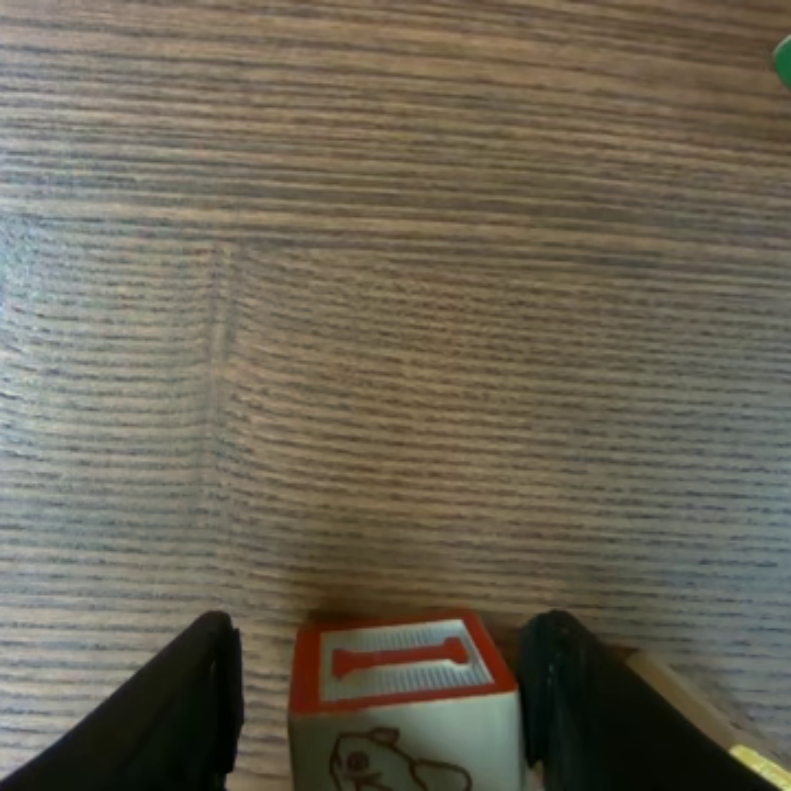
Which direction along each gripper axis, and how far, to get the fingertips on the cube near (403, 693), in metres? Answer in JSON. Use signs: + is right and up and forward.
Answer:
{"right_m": 0.002, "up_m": -0.002, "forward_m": -0.006}
